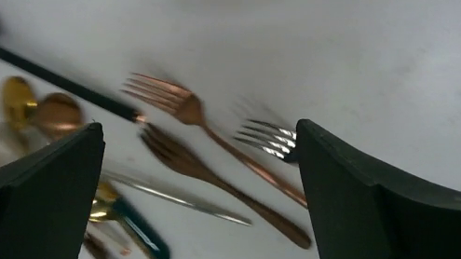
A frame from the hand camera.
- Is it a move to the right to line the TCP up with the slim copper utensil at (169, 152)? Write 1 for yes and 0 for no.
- 0
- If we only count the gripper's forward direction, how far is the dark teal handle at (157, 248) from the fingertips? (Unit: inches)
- 0.7 inches along the approach axis.
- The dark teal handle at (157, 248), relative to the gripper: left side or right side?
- Left, judging by the image.
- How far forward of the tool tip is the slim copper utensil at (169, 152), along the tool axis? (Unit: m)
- The slim copper utensil at (169, 152): 0.063 meters.
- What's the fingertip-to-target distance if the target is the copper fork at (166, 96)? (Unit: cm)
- About 12.9 centimeters straight-line.
